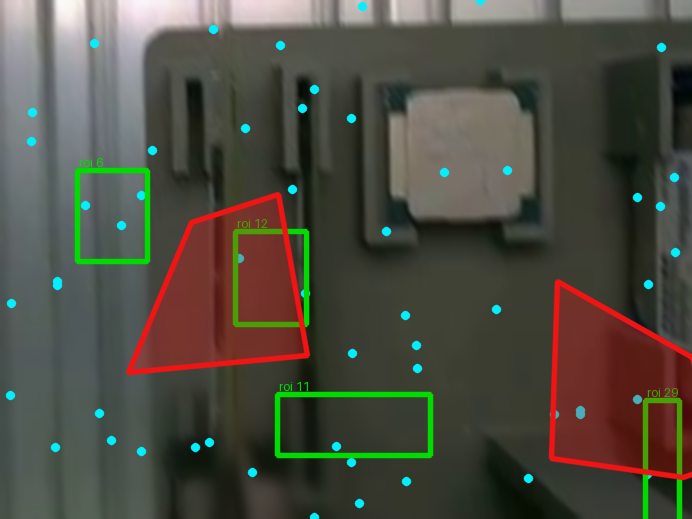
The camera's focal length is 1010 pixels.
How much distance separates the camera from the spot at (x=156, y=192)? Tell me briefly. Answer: Roughly 34.0 cm from the viewpoint.
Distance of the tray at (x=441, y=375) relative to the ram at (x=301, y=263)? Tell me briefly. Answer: About 6.4 cm.
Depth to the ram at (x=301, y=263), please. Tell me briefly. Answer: The camera is 34.2 cm from the ram at (x=301, y=263).
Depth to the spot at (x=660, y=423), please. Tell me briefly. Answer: Close to 34.3 cm.
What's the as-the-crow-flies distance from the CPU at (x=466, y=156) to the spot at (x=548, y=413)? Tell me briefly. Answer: Around 9.6 cm, point to point.
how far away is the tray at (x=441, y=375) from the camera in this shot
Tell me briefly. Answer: About 36.2 cm from the camera.
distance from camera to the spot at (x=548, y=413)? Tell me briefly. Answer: 37.1 cm from the camera.
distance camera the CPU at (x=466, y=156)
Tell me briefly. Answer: Estimated at 34.2 cm.
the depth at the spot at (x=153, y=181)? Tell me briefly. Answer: It's about 34.0 cm away.
